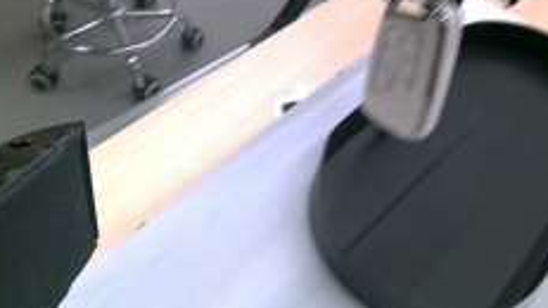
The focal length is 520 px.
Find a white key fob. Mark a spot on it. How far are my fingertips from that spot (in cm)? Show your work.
Where the fingertips would meet: at (331, 150), depth ≈ 11.4 cm
White key fob: at (413, 53), depth ≈ 22.5 cm
Forward = object depth - fingertip depth = 22.5 - 11.4 = 11.1 cm
Right of the fingertips ≈ 4.6 cm
Down from the fingertips ≈ -3.5 cm
Straight-line distance = sqrt(forward^2 + right^2 + down^2) = sqrt(11.1^2 + 4.6^2 + (-3.5)^2) = 12.5 cm
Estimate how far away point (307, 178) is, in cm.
35.4
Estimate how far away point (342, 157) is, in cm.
36.5
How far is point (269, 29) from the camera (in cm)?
139.5
